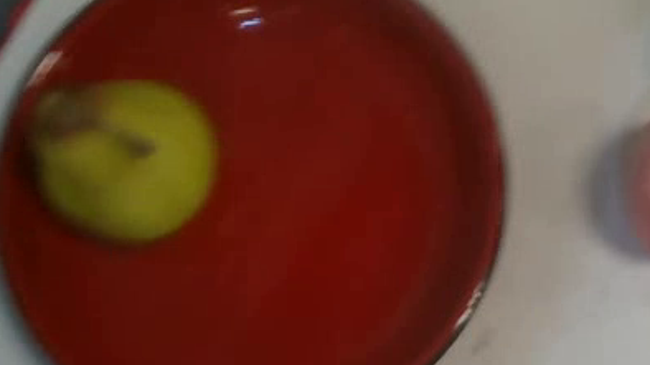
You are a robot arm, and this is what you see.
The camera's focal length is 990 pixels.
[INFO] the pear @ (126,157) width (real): 83 mm.
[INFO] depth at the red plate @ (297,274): 497 mm.
